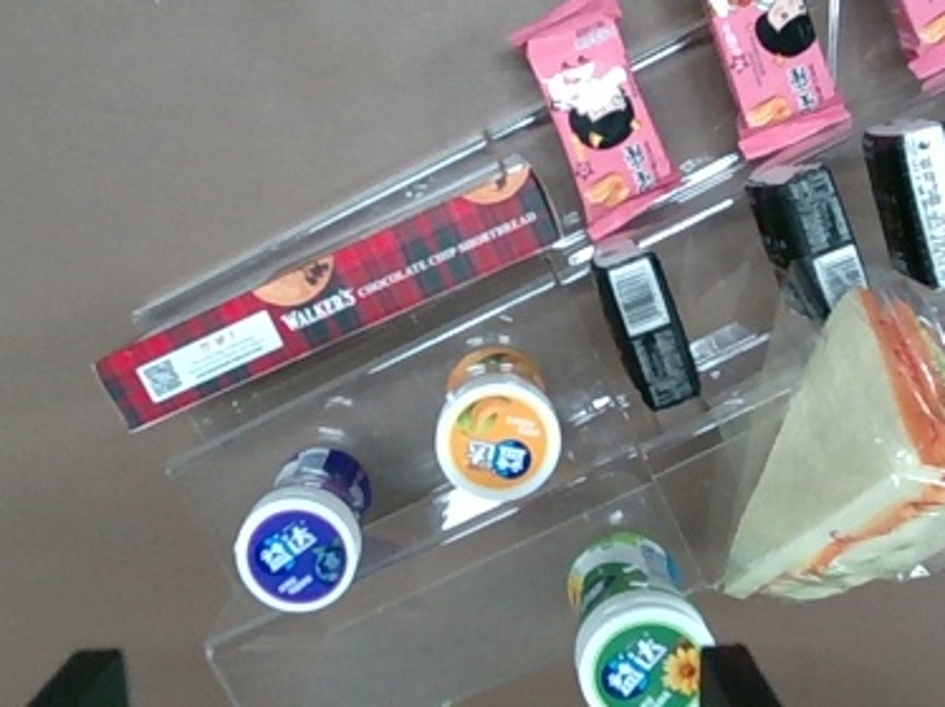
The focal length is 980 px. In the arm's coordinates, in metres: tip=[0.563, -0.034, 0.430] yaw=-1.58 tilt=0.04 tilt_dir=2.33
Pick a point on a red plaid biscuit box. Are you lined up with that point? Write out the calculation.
Red plaid biscuit box: at (476, 233)
Spot straight below the gripper: (488, 318)
Offset right in the picture ≈ -0.003 m
Offset up in the picture ≈ 0.046 m
Picture right, in the arm's axes = (cos(yaw), sin(yaw)) = (cos(-1.58), sin(-1.58)) = (-0.009, -1.000)
Picture up, in the arm's axes = (-sin(yaw), cos(yaw)) = (1.000, -0.009)
Move = offset right · picture right + offset up · picture up = -0.003 · (-0.009, -1.000) + 0.046 · (1.000, -0.009) = (0.046, 0.003) m
Target = tip + move = (0.563, -0.034) + (0.046, 0.003) = (0.609, -0.031) m
Distance to move = √(0.046² + 0.003²) = 0.046 m
Lined up (within 0.02 m)? 0.046 ≥ 0.02, so no
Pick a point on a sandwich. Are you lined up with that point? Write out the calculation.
Sandwich: at (890, 473)
Spot straight below the gripper: (488, 318)
Offset right in the picture ≈ 0.147 m
Offset up in the picture ≈ -0.033 m
Picture right, in the arm's axes = (cos(yaw), sin(yaw)) = (cos(-1.58), sin(-1.58)) = (-0.009, -1.000)
Picture up, in the arm's axes = (-sin(yaw), cos(yaw)) = (1.000, -0.009)
Move = offset right · picture right + offset up · picture up = 0.147 · (-0.009, -1.000) + (-0.033) · (1.000, -0.009) = (-0.034, -0.147) m
Target = tip + move = (0.563, -0.034) + (-0.034, -0.147) = (0.529, -0.181) m
Distance to move = √((-0.034)² + (-0.147)²) = 0.151 m
Lined up (within 0.02 m)? 0.151 ≥ 0.02, so no
